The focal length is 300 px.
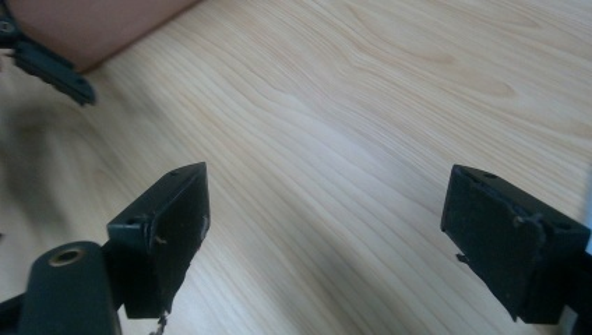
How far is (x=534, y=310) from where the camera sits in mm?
67

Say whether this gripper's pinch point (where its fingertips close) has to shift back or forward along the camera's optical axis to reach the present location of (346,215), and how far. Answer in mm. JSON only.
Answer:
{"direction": "forward", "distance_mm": 54}

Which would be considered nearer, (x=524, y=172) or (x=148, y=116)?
(x=524, y=172)

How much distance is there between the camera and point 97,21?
0.747 ft

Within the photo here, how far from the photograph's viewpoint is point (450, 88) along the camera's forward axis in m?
0.19

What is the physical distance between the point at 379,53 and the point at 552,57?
0.11m

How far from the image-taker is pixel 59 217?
190 millimetres

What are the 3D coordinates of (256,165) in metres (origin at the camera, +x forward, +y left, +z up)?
(0.188, 0.024, 0.002)

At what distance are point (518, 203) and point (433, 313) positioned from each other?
9.2 cm

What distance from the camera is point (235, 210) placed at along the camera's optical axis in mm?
177

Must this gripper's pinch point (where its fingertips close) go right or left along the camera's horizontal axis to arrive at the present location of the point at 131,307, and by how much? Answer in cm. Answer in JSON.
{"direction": "left", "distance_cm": 4.7}

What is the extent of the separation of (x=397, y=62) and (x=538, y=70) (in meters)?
0.09

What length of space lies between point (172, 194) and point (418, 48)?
20.3cm

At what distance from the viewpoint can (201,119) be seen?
21.1cm

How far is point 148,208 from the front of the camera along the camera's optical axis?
69 millimetres

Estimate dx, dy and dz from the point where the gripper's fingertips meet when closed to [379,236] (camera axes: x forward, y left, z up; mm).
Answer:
(46, -35, -28)

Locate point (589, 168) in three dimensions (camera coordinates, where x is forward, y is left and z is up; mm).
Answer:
(159, -156, 0)

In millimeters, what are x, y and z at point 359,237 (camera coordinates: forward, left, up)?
(160, -34, -37)

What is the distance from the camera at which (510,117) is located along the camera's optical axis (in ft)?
0.59

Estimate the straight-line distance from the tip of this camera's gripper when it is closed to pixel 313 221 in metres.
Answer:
0.06

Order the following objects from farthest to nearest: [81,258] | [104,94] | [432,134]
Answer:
[104,94] → [432,134] → [81,258]

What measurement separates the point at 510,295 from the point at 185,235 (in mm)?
82

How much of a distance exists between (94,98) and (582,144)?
269 millimetres

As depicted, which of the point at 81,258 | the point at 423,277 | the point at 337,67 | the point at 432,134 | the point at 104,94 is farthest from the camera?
the point at 104,94

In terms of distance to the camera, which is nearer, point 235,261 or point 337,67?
point 235,261

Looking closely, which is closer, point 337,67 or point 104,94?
point 337,67

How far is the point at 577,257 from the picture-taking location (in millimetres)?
62
